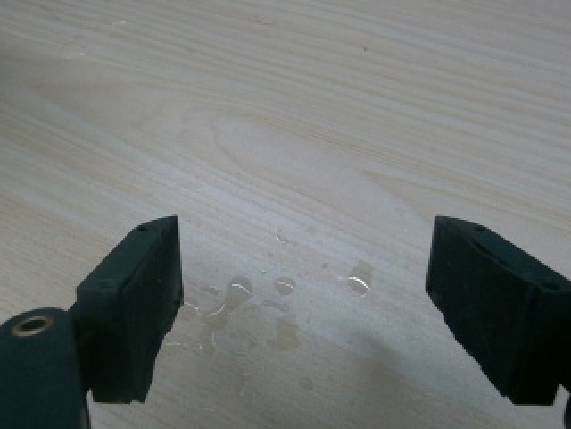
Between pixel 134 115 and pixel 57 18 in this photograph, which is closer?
pixel 134 115

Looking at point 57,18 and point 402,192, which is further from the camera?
point 57,18

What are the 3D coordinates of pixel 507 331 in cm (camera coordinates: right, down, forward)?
(4.1, 2.2, 7.3)

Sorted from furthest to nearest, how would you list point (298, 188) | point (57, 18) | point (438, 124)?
point (57, 18)
point (438, 124)
point (298, 188)

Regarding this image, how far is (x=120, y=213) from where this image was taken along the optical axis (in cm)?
14.0

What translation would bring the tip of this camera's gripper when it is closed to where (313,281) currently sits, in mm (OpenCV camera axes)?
(5, 16, 17)

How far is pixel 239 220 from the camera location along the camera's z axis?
142mm

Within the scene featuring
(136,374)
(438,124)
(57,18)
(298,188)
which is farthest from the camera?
(57,18)

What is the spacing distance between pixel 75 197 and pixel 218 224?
56mm

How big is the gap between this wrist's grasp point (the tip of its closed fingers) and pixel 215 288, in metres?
0.035

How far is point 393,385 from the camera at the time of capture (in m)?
0.113

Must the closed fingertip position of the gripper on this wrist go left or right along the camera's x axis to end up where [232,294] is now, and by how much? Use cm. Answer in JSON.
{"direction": "left", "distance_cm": 2.2}

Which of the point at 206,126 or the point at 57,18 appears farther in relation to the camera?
the point at 57,18

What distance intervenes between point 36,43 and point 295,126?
0.146 m

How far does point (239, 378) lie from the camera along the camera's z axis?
111mm

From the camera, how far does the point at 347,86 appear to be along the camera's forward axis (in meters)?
0.189

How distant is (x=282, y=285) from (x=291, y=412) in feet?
0.124

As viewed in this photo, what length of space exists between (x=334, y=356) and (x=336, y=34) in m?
0.174

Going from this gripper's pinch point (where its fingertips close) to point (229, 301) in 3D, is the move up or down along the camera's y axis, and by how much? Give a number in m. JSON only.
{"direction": "down", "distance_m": 0.021}

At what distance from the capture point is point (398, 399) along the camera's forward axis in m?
0.111

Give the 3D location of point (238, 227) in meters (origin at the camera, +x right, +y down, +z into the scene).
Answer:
(-0.017, 0.005, 0.140)

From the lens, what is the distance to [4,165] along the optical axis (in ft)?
0.491

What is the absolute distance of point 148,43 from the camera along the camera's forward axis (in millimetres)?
201

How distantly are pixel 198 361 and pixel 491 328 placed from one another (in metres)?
0.077

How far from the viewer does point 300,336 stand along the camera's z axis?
119mm

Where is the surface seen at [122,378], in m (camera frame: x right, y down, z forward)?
(-0.028, 0.028, 0.066)

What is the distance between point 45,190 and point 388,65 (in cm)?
16.9
